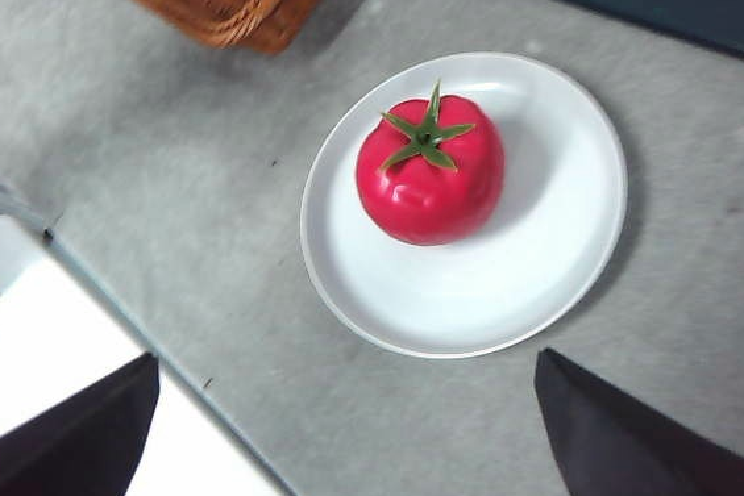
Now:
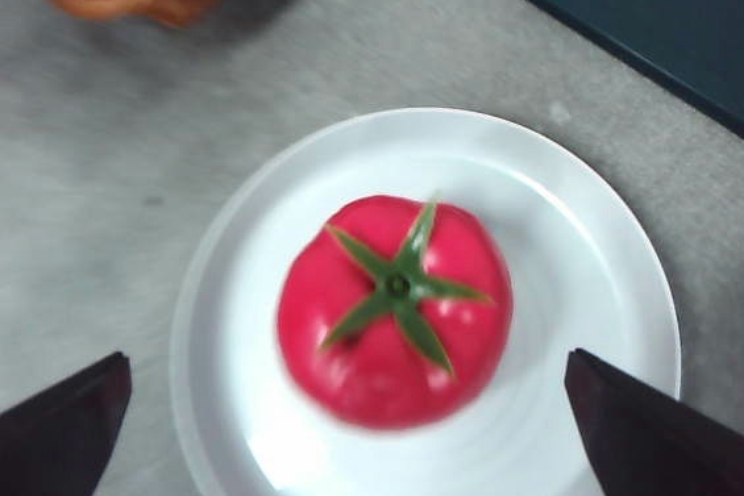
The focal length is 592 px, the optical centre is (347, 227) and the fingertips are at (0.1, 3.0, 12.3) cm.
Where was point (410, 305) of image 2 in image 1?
[431, 146]
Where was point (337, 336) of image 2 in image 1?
[388, 165]
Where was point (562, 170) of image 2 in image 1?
[536, 78]
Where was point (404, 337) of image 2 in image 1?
[429, 162]
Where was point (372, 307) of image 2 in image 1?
[408, 150]
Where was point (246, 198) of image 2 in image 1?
[335, 134]
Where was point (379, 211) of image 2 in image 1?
[410, 104]
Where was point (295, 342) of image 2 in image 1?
[368, 183]
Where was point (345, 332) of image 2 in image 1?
[392, 163]
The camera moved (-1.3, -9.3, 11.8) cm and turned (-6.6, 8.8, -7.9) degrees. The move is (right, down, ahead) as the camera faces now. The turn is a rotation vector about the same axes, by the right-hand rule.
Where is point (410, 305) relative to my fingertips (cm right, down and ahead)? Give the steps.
Same point in image 1: (431, 146)
Lens distortion: small
With the camera's turn undone = (431, 146) rotated by (6.6, -8.8, 7.9) degrees = (356, 83)
Shift in y = 83 − 305 = -222 px
Pixels from centre = 83 − 227 = -144 px
Depth = (focal length × move down − pixels from centre × move ahead) / shift = (592 × (-9.3) − (-144) × 11.8) / (-222) = (-5505.6 − (-1699.2)) / (-222) = -3806.4 / (-222) = 17.1 cm
Right of the camera = (x − centre x) × depth / focal length = (410 − 347) × 17.1 / 592 = 1.8 cm
Down from the camera = (y − centre y) × depth / focal length = (305 − 227) × 17.1 / 592 = 2.3 cm
Offset = (right, down, depth) − fingertips = (1.8, 2.3, 17.1) − (0.1, 3.0, 12.3) = (1.7, -0.7, 4.8) cm
Is that point where the fingertips would close? no
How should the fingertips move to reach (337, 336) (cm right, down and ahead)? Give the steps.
Same point in image 1: (388, 165)
Lens distortion: small
With the camera's turn undone = (388, 165) rotated by (6.6, -8.8, 7.9) degrees = (310, 95)
Shift in y = 95 − 336 = -241 px
Pixels from centre = 95 − 227 = -132 px
Depth = (focal length × move down − pixels from centre × move ahead) / shift = (592 × (-9.3) − (-132) × 11.8) / (-241) = (-5505.6 − (-1557.6)) / (-241) = -3948 / (-241) = 16.4 cm
Right of the camera = (x − centre x) × depth / focal length = (337 − 347) × 16.4 / 592 = -0.3 cm
Down from the camera = (y − centre y) × depth / focal length = (336 − 227) × 16.4 / 592 = 3.0 cm
Offset = (right, down, depth) − fingertips = (-0.3, 3.0, 16.4) − (0.1, 3.0, 12.3) = (-0.4, 0.0, 4.1) cm
Is that point where the fingertips would close? no
